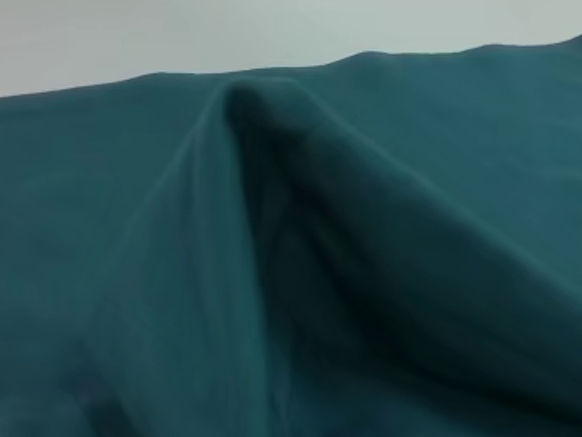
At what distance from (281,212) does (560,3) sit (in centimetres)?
55.7

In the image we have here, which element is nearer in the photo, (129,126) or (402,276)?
(402,276)

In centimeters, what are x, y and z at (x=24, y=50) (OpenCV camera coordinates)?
(-15.3, -9.7, 56.3)

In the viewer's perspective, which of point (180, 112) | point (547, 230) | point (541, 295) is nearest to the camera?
point (541, 295)

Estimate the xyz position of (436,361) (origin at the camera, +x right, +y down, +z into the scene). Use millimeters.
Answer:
(48, 47, 321)

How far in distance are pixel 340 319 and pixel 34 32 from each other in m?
0.344

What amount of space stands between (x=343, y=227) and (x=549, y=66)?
15.10 inches

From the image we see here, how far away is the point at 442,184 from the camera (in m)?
0.468

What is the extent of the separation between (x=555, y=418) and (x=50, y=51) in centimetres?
37.2

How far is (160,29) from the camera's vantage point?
62.3 centimetres

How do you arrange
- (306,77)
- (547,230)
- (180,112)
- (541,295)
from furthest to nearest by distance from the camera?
(306,77) > (180,112) > (547,230) > (541,295)

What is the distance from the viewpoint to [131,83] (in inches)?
20.73

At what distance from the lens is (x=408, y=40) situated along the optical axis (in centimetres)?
66.6

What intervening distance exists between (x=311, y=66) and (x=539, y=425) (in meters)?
0.326

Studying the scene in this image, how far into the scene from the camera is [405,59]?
61.9 cm

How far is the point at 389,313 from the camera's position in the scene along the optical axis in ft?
1.042

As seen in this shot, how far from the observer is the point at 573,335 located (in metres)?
0.293

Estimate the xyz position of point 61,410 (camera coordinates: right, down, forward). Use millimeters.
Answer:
(-69, 58, 288)

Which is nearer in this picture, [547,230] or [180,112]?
[547,230]

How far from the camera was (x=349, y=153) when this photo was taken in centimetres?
29.3

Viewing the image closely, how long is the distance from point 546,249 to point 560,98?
0.198 m

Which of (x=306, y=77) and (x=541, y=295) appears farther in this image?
(x=306, y=77)

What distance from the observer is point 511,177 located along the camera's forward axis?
48.5 centimetres
